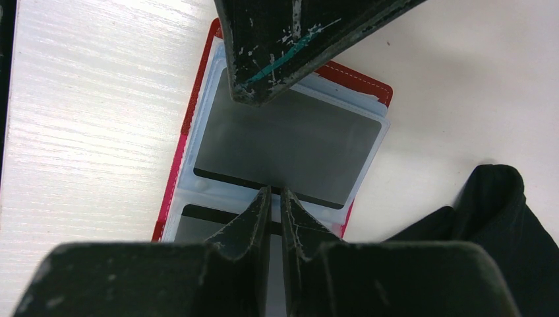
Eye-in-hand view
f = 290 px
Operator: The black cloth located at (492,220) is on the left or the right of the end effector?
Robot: Right.
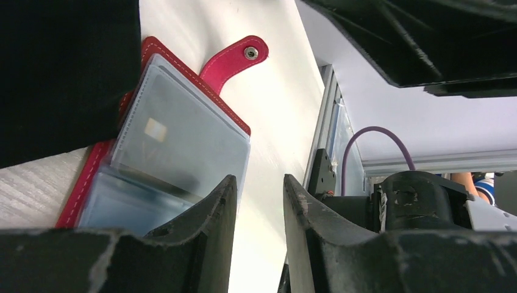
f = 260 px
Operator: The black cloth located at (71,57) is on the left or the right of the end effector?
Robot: Left.
